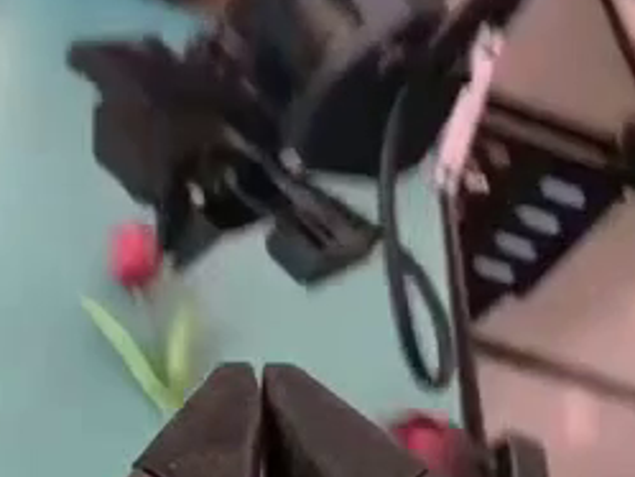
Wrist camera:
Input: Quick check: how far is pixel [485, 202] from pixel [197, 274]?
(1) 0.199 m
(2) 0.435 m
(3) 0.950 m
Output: 2
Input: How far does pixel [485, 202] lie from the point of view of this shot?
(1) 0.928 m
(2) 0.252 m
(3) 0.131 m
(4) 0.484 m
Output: 1
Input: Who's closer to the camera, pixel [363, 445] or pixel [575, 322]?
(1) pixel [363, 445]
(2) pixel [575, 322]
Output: 1
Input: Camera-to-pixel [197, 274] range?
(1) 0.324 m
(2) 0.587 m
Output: 2
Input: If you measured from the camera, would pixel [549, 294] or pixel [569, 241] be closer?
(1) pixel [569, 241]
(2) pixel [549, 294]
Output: 1
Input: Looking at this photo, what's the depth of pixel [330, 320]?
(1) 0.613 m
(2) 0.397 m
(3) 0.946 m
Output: 1
